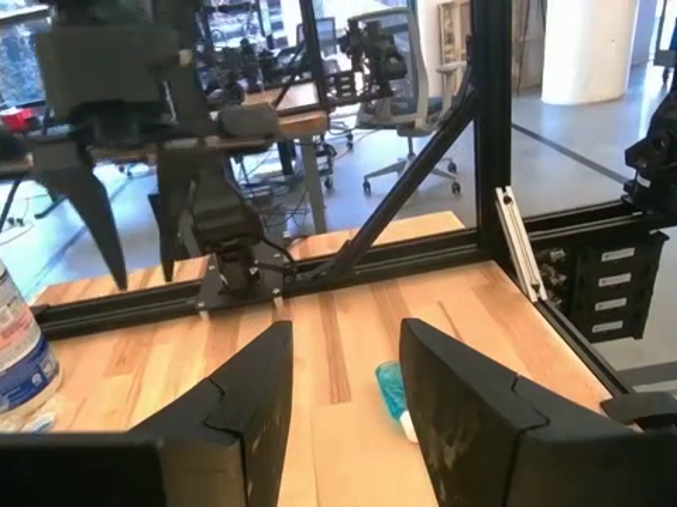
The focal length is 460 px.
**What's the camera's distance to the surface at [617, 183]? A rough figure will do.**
9 ft.

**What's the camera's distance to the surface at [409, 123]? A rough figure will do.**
9 ft.

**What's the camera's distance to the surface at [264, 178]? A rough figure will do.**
10 ft.

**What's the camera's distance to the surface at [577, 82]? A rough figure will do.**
13 ft.

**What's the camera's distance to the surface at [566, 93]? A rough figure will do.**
14 ft.

